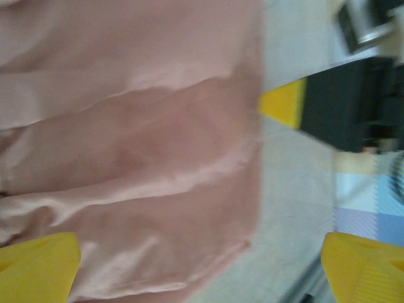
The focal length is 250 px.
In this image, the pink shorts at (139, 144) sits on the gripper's left.
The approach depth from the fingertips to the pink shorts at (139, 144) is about 10cm.
